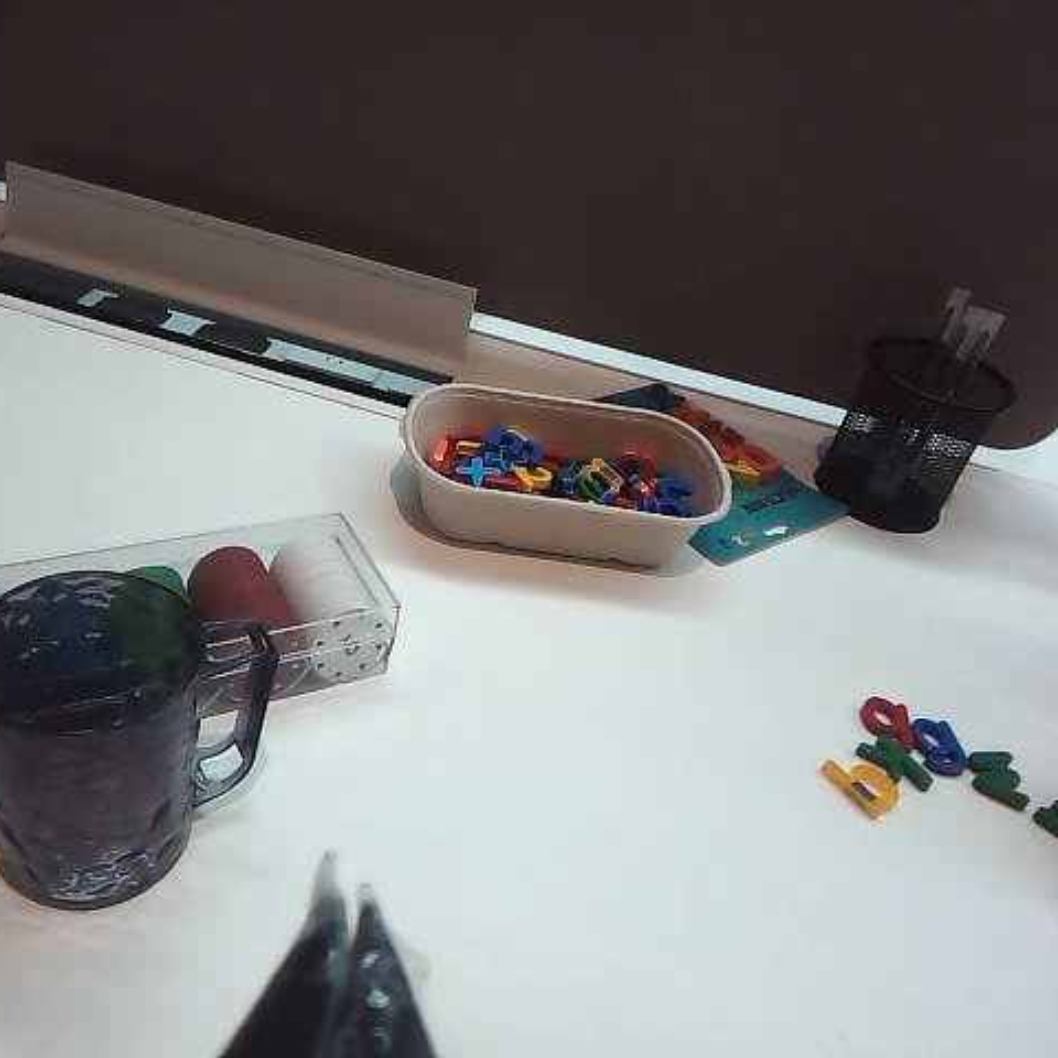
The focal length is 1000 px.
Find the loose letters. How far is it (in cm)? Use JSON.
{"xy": [957, 770], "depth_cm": 48.9}
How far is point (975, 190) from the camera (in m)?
0.634
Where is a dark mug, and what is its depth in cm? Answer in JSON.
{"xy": [102, 735], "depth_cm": 30.6}
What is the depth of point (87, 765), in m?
0.313
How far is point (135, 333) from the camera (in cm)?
69.7
